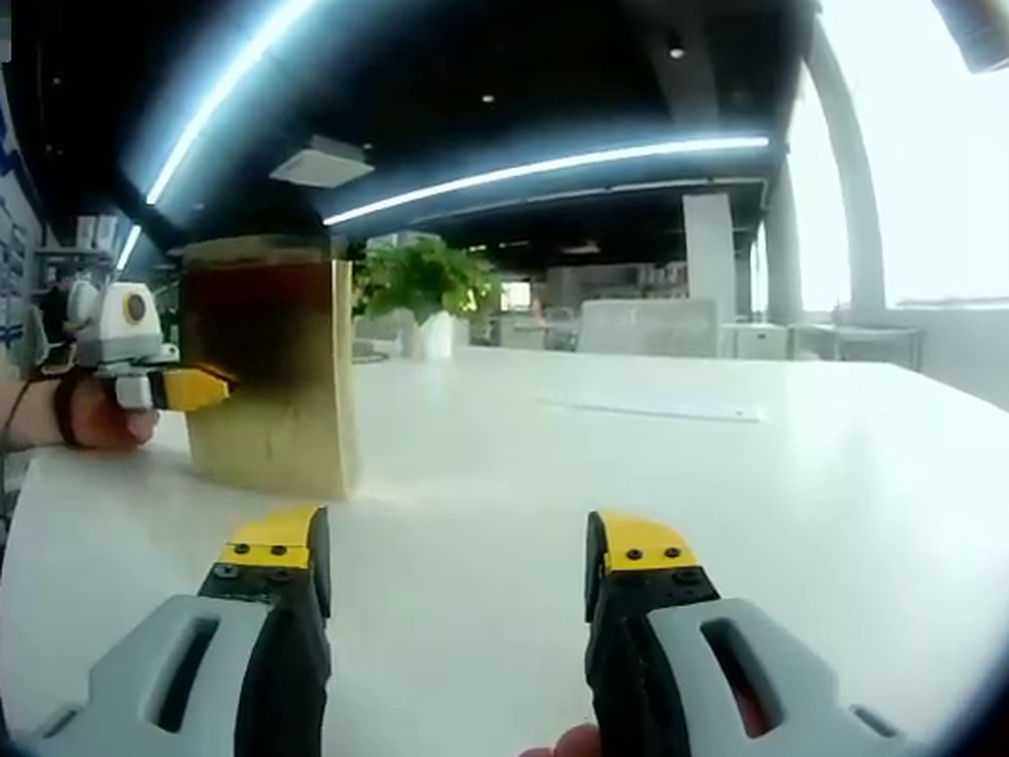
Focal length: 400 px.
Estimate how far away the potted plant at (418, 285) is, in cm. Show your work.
Physical size ≈ 28.5 cm
Edges: (369, 250), (462, 316)
Size in pixels = √((462 - 369)² + (316 - 250)²) = 114 px
Depth = focal length · physical size / size in pixels = 400 · 28.5 / 114 = 100.0 cm
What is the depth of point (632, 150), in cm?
359.3
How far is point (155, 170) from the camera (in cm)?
323.9
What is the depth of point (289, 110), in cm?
292.4
